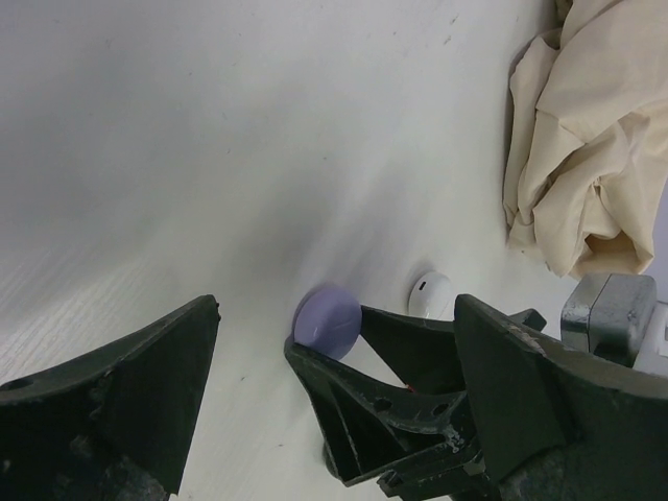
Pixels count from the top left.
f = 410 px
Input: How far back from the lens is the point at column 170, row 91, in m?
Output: 0.163 metres
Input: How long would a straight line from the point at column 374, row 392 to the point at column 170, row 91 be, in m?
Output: 0.160 metres
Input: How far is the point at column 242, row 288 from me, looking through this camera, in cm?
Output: 21.2 centimetres
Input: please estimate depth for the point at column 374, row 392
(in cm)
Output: 19.4 centimetres
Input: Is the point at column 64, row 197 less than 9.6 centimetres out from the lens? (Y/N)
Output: N
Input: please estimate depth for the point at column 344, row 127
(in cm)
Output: 23.8 centimetres
